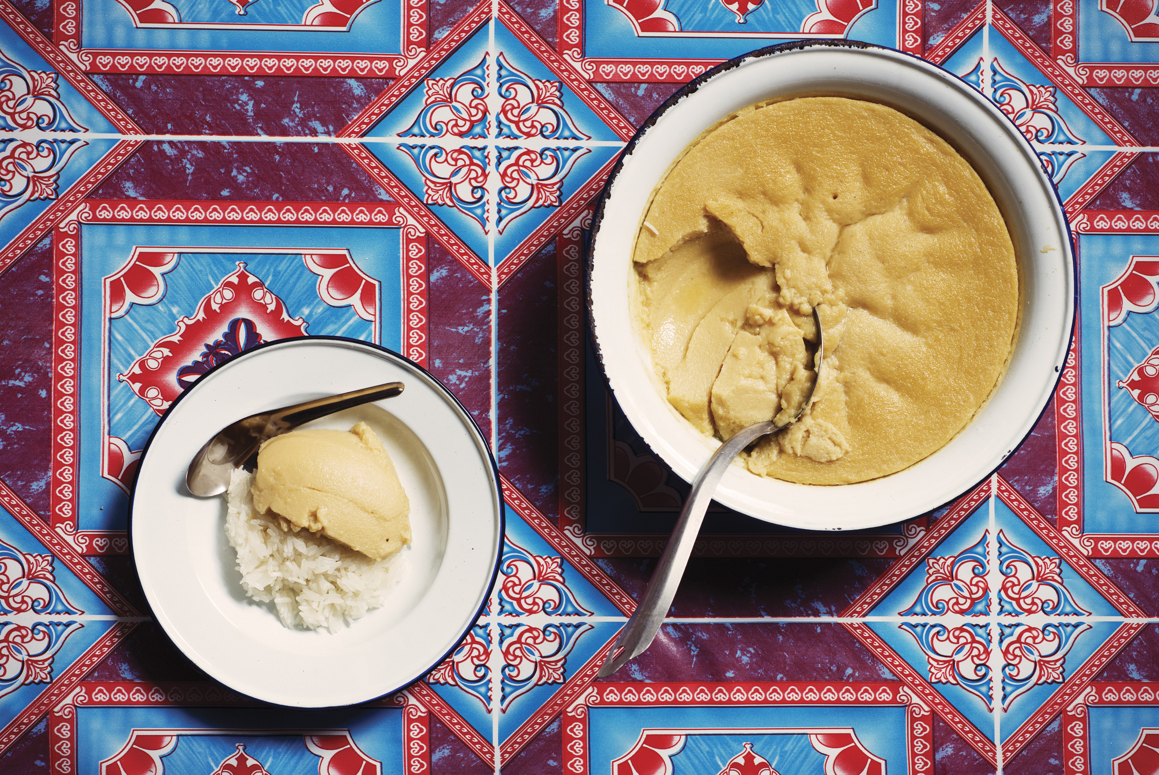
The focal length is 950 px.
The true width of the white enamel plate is 0.201 metres.
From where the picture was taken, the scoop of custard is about 0.499 metres away.
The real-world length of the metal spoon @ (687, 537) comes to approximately 0.204 metres.
